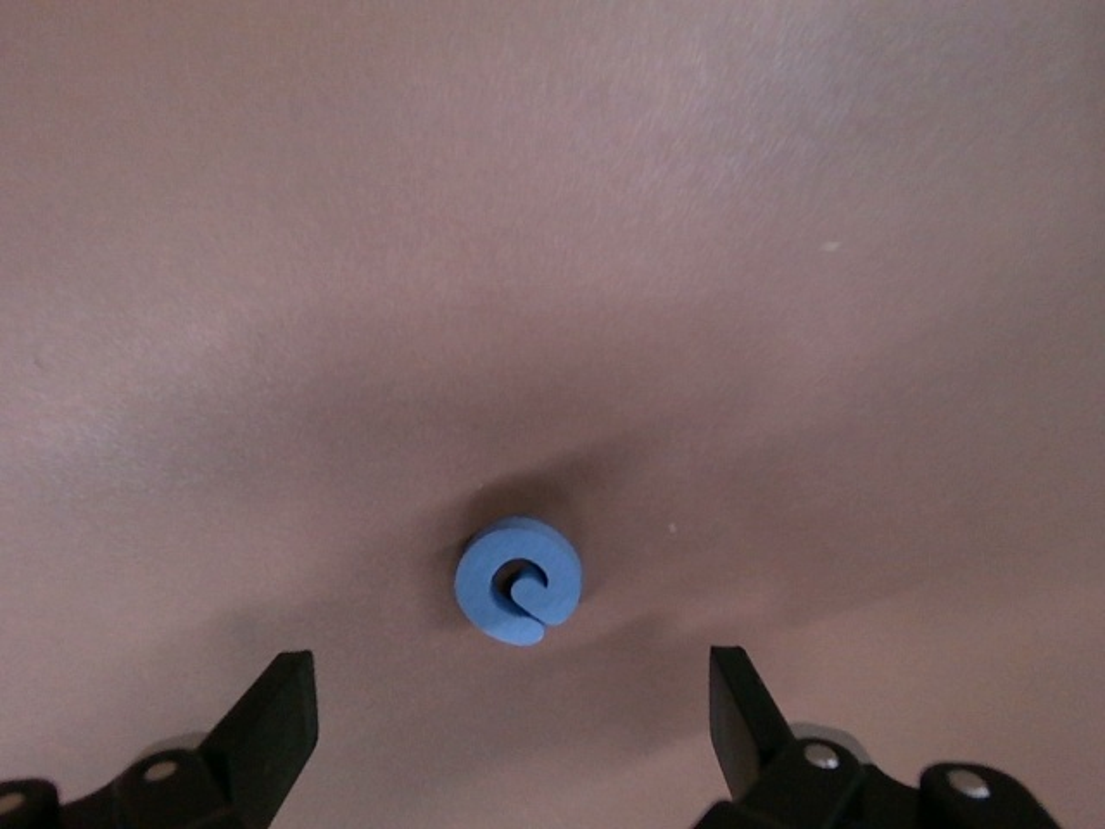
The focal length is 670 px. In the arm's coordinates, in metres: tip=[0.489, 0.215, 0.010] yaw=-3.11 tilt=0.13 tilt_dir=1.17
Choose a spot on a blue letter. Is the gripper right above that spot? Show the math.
Blue letter: at (518, 582)
Going straight down, the gripper lands at: (516, 640)
Error right in the image: about 0.001 m
Error up in the image: about 0.016 m
Image right, in the arm's axes = (cos(yaw), sin(yaw)) = (cos(-3.11), sin(-3.11)) = (-1.000, -0.032)
Image up, in the arm's axes = (-sin(yaw), cos(yaw)) = (0.032, -1.000)
Move = error right * image right + error up * image up = 0.001 * (-1.000, -0.032) + 0.016 * (0.032, -1.000) = (0.000, -0.016) m
New position = tip + move = (0.489, 0.215) + (0.000, -0.016) = (0.489, 0.199) m
Length of the move = sqrt(0.000^2 + (-0.016)^2) = 0.016 m
Lined up (within 0.02 m)? 0.016 < 0.02, so yes
